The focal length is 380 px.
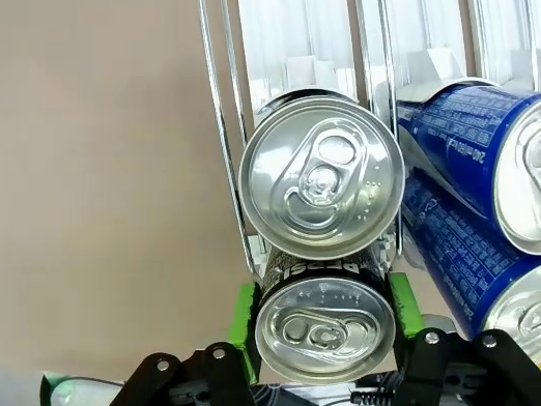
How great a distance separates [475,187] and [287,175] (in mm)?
62

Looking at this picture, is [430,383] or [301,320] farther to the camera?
[301,320]

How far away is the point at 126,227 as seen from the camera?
0.264 meters

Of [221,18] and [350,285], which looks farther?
[221,18]

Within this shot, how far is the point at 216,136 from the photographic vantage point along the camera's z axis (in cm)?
23.9

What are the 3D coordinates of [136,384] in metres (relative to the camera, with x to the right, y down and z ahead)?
(-0.039, 0.053, 0.096)

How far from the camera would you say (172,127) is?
23.8 centimetres

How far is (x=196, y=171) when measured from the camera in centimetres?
24.7

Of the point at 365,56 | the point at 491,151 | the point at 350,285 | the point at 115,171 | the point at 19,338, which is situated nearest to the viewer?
the point at 491,151

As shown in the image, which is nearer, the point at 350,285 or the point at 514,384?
the point at 514,384

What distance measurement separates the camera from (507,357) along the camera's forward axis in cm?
8.3

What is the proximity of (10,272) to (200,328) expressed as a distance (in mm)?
190

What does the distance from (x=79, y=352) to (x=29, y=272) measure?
9.0cm

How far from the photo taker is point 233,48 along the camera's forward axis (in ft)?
0.709

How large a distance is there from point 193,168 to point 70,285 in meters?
0.157

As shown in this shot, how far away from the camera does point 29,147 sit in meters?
0.249

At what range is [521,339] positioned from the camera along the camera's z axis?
11.2 cm

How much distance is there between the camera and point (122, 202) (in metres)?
0.258

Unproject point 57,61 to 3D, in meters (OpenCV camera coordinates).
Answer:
(-0.154, -0.100, 0.227)

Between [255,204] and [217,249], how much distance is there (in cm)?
14.5

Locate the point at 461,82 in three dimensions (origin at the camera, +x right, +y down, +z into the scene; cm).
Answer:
(9.1, -5.8, 15.7)

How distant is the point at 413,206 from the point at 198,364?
5.60 inches

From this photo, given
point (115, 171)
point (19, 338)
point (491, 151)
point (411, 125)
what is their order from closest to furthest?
1. point (491, 151)
2. point (411, 125)
3. point (115, 171)
4. point (19, 338)
